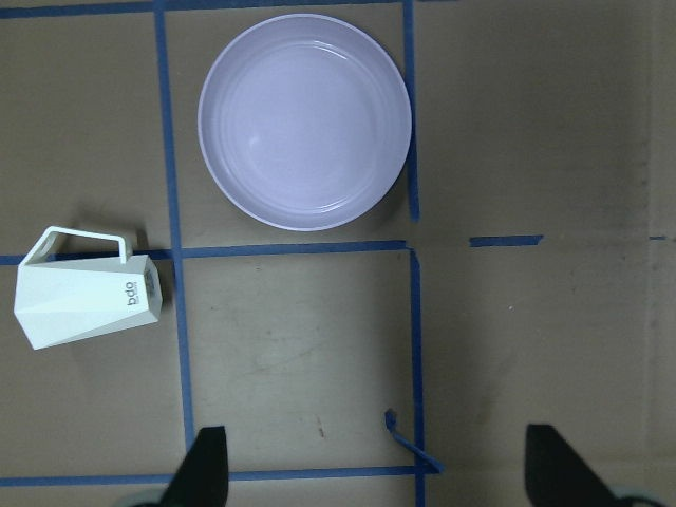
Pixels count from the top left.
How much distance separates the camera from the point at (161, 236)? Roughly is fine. About 491mm
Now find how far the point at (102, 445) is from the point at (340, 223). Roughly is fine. About 344mm
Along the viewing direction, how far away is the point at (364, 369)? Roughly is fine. About 506mm
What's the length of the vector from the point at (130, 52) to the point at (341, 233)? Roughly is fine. About 271mm
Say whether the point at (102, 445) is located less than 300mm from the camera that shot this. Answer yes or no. No
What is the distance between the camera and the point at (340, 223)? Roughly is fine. About 466mm
